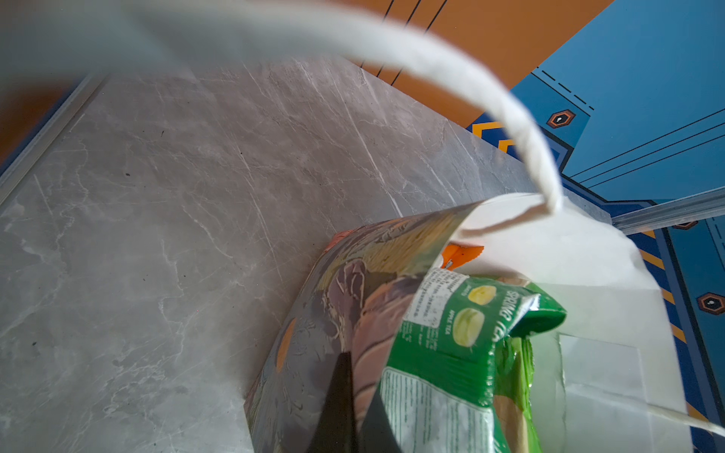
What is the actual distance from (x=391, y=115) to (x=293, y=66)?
0.195 meters

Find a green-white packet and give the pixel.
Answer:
(442, 353)

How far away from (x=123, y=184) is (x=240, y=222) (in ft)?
0.427

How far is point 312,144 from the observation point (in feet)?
1.331

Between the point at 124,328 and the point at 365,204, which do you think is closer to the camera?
the point at 124,328

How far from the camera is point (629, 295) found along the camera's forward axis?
0.560 ft

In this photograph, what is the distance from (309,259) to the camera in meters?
0.346

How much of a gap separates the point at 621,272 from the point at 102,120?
1.691 ft

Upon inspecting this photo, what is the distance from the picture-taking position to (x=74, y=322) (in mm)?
241

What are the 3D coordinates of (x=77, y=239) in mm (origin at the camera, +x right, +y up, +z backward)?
(-285, -17, -260)

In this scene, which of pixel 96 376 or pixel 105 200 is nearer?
pixel 96 376

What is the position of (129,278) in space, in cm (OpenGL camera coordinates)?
(-23.8, -5.5, -26.7)

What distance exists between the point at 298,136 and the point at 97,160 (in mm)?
239

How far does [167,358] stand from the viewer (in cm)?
25.9

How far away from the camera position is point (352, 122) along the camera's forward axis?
45.2 centimetres

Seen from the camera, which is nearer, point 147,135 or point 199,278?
point 199,278

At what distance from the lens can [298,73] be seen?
17.20 inches

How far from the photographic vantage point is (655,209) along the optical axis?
0.738 metres
